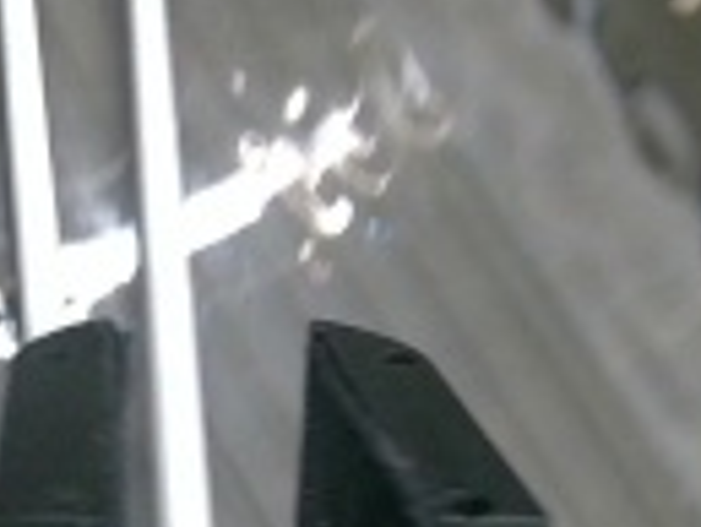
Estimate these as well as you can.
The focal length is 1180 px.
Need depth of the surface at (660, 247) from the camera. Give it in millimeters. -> 203
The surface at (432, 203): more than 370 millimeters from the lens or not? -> No.
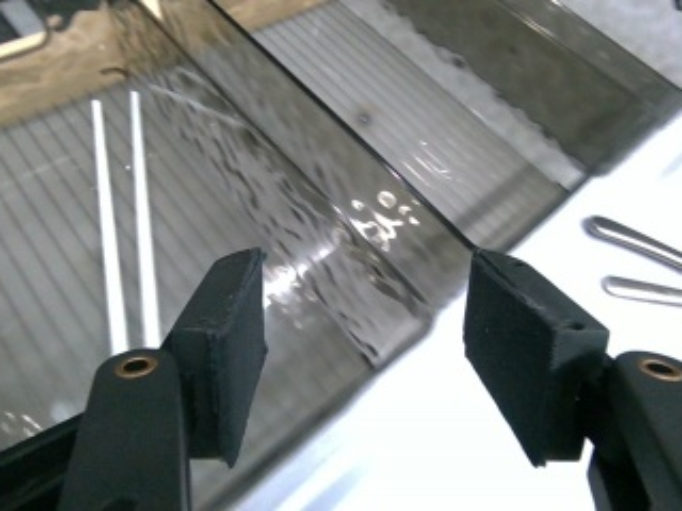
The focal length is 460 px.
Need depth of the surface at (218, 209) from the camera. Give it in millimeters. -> 260
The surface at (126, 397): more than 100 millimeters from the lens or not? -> No.
